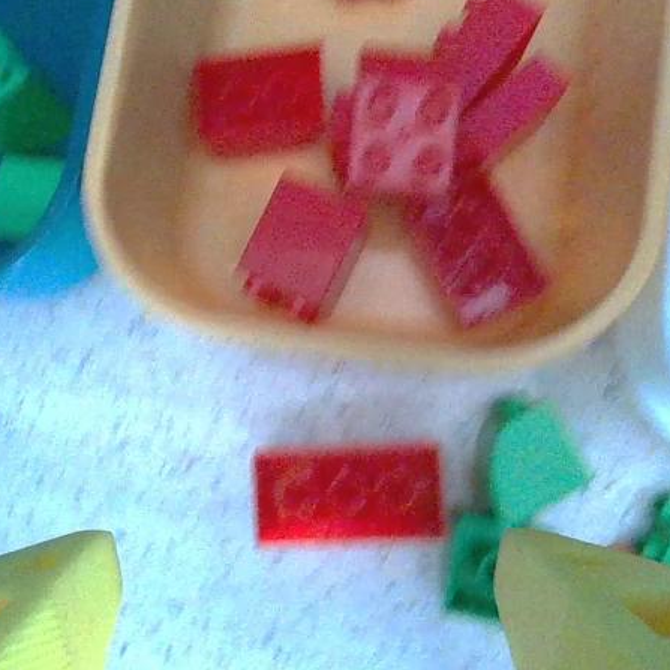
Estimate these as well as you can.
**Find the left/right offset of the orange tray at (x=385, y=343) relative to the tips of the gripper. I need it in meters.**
right by 0.022

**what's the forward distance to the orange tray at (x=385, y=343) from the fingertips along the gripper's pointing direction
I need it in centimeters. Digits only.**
7.3

